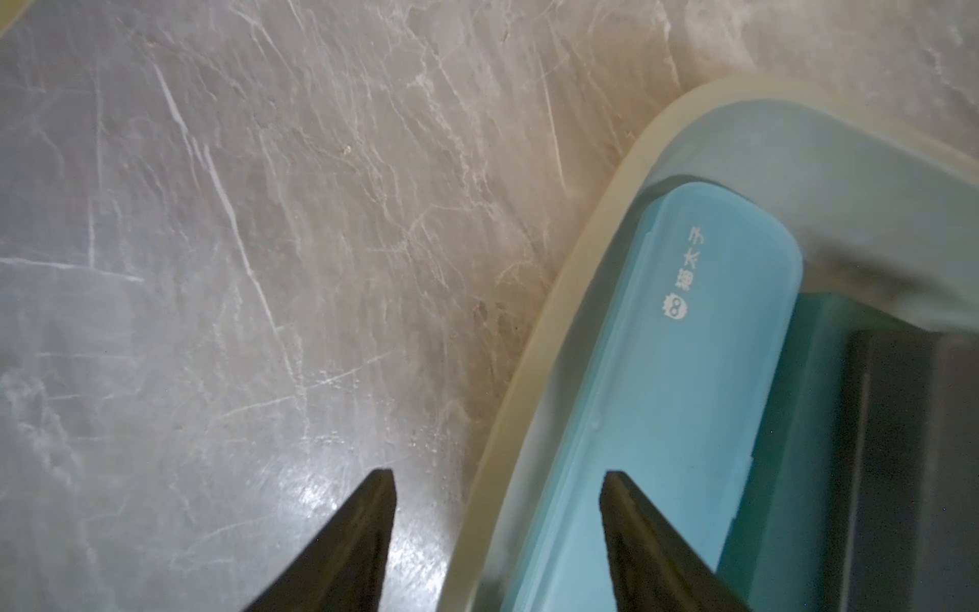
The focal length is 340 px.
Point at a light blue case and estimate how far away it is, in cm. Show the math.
Pixel: (685, 358)
Endpoints: (581, 387), (752, 448)
Size in pixels = √((752 - 581)² + (448 - 387)²) = 182 px
Actual size ≈ 7.5 cm
Distance from the camera = focal length × actual size / size in pixels = 340 × 7.5 / 182 = 14.0 cm
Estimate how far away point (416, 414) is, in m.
0.154
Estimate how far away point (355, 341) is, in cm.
15.4
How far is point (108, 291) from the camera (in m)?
0.147
